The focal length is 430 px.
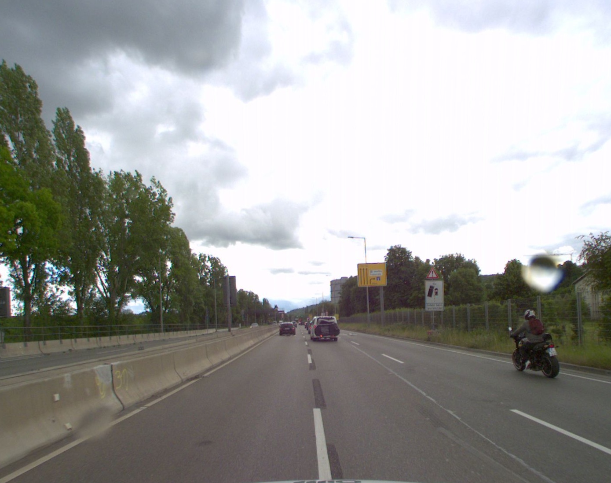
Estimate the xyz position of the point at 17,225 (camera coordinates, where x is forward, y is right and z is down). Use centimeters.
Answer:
(2822, -1808, -81)

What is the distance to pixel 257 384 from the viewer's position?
33.3 ft

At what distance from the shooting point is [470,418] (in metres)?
6.00

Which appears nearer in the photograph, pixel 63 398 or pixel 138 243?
pixel 63 398

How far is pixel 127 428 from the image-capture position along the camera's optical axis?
6.02 meters

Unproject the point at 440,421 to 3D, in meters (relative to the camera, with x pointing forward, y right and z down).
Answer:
(5.96, 2.04, 2.64)

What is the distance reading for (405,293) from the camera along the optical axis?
71.7m

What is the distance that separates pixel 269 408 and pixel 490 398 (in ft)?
13.4

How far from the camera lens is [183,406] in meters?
7.61

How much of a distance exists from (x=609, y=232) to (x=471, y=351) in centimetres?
2784

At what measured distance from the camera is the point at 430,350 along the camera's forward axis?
1918 centimetres

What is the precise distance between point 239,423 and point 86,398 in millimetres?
2470

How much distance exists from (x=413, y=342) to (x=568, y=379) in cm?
1715

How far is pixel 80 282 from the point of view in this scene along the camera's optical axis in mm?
37833

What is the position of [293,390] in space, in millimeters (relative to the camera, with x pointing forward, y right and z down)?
(8899, -247, 3194)

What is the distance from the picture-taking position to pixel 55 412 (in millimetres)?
5673

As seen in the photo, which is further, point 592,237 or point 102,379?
point 592,237

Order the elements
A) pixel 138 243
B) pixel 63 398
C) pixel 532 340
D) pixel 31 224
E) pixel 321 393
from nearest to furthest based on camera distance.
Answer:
pixel 63 398 < pixel 321 393 < pixel 532 340 < pixel 31 224 < pixel 138 243

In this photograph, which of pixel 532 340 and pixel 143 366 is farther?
pixel 532 340

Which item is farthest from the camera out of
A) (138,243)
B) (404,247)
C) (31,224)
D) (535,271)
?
(404,247)

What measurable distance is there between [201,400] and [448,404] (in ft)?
15.4

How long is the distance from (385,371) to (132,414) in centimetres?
745

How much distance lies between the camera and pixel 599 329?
14391 millimetres
